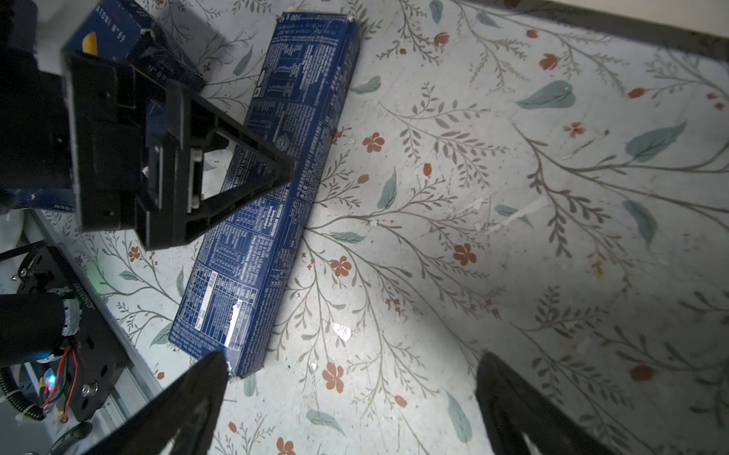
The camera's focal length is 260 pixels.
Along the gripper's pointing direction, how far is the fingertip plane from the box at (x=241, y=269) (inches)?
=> The box at (x=241, y=269): 3.5 in.
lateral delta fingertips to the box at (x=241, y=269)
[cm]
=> Estimate: 8.2 cm left.
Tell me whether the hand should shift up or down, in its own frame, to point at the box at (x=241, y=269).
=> Shift down.
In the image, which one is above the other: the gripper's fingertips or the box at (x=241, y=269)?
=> In the image, the box at (x=241, y=269) is above the gripper's fingertips.
